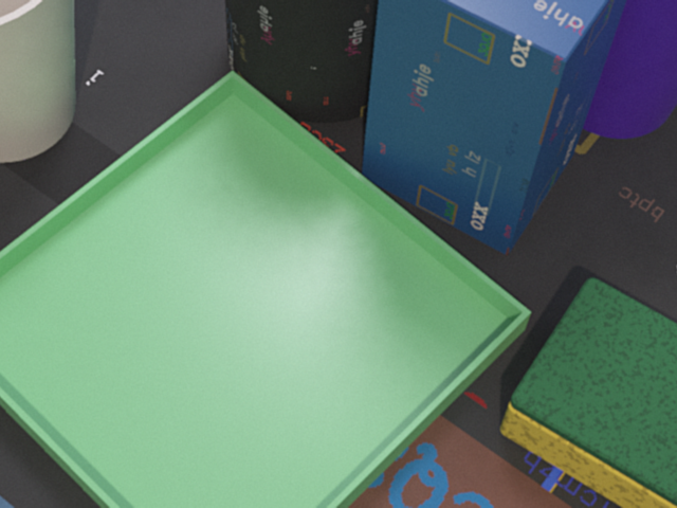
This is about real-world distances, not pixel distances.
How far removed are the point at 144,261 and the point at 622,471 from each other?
0.208 metres

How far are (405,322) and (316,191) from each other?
0.072 meters

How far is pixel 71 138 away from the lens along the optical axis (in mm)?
570

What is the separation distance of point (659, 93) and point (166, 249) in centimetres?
21.6

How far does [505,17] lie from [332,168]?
0.136m

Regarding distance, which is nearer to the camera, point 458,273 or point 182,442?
point 182,442

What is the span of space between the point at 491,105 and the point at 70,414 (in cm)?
19.9

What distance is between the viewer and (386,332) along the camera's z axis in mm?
525

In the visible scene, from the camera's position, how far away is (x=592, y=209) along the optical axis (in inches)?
22.11

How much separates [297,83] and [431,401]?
0.477 ft

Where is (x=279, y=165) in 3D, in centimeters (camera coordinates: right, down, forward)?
(-2.5, -3.8, 56.3)

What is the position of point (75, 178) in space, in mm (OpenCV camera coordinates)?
(-113, -33, 559)

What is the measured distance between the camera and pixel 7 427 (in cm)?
50.1

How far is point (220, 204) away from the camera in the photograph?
21.73 inches

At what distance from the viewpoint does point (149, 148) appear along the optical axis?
0.556 meters

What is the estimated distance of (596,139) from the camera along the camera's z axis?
0.580m

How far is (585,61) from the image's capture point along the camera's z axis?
473mm

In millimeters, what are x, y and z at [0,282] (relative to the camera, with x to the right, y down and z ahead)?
(-138, 11, 529)

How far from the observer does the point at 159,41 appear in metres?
0.598
